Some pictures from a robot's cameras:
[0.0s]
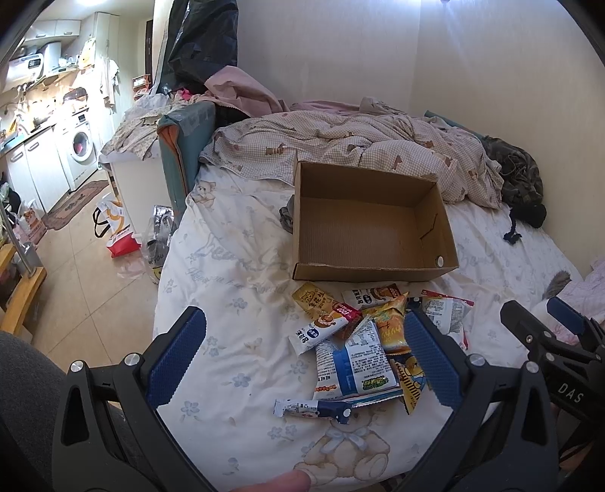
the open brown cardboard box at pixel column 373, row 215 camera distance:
18.7 inches
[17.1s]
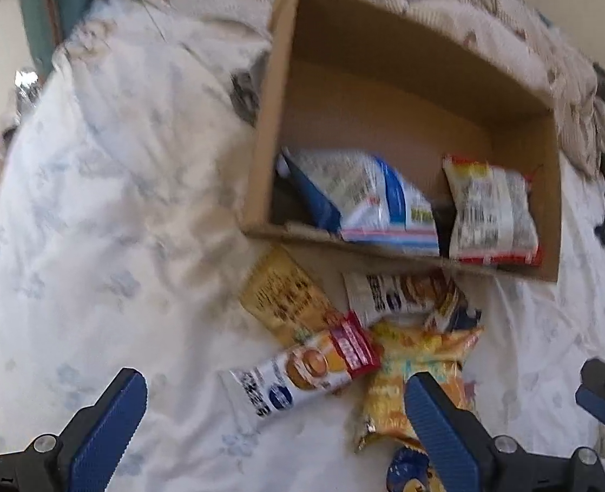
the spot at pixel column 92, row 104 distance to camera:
10.9 inches
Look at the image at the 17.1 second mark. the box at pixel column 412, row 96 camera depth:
12.5 inches
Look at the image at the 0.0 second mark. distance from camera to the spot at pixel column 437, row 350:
2.8 inches
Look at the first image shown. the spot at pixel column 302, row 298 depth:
13.4 inches
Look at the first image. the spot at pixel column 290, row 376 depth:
10.4 inches
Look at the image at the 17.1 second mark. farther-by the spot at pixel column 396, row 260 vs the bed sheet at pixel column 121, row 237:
2.6 inches
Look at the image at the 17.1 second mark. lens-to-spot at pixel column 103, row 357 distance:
7.2 inches
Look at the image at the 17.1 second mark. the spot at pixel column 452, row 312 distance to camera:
10.2 inches
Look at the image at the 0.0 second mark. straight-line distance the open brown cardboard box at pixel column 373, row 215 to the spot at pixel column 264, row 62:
61.5 inches
